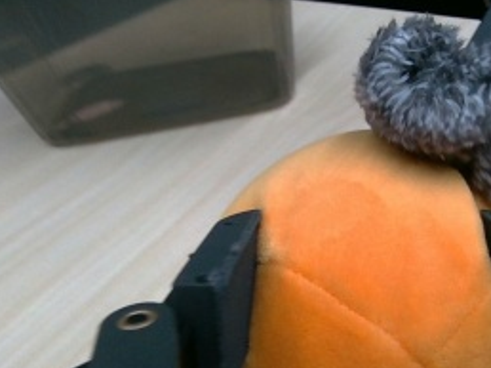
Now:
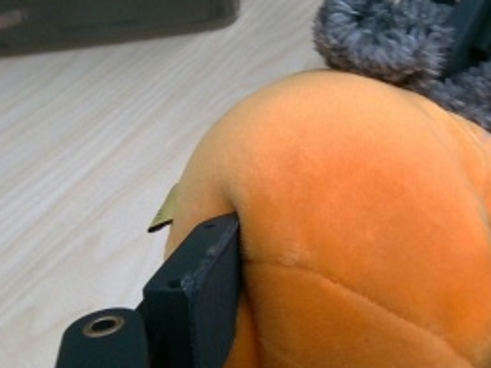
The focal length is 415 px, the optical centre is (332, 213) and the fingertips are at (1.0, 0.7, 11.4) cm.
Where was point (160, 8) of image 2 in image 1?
[221, 94]
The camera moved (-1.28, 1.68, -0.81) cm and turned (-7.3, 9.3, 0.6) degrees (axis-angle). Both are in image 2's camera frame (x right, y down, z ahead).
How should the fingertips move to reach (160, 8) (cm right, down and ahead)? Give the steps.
In image 1: (221, 94)
Lens distortion: small
Corrected for the turn = (221, 94) rotated by (7.3, -9.3, -0.6) degrees = (136, 26)
Disparity in x = 136 - 160 = -24 px
Pixels from centre = 136 - 332 = -196 px
Depth = (focal length · move right - pixels from centre · move ahead) / disparity = (415 · (-1.28) - (-196) · (-0.81)) / (-24) = (-531.2 - 158.76) / (-24) = -689.96 / (-24) = 28.7 cm
Right of the camera ≈ -12.1 cm
Down from the camera ≈ -14.3 cm
From the fingertips = (right, down, depth) - fingertips = (-12.1, -14.3, 28.7) - (1.0, 0.7, 11.4) = (-13.1, -15.0, 17.3) cm
Between the fingers? no
